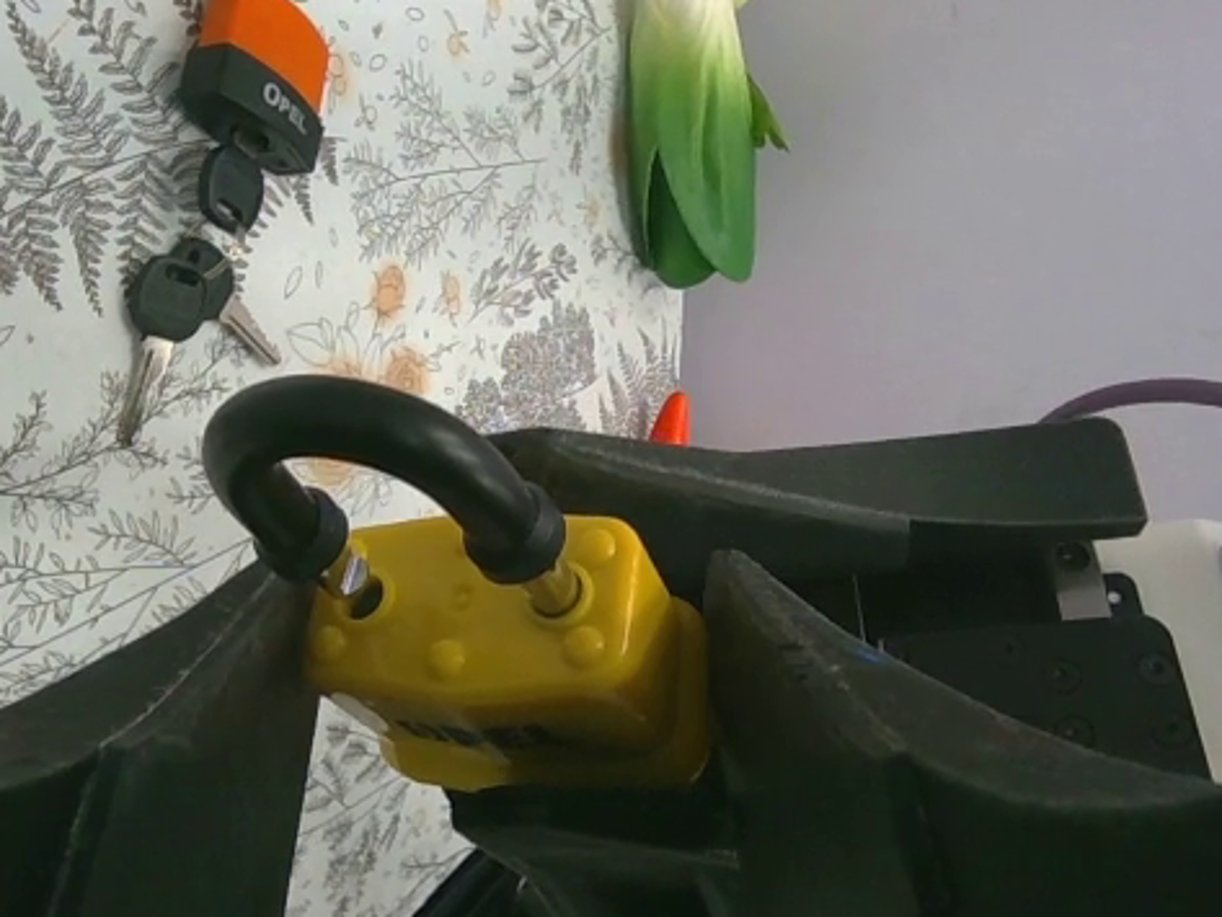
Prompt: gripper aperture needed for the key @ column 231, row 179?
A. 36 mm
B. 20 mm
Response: B. 20 mm

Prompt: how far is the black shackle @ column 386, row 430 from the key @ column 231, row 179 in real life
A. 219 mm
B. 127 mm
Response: A. 219 mm

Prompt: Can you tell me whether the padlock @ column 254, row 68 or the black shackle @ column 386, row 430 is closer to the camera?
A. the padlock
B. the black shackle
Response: B. the black shackle

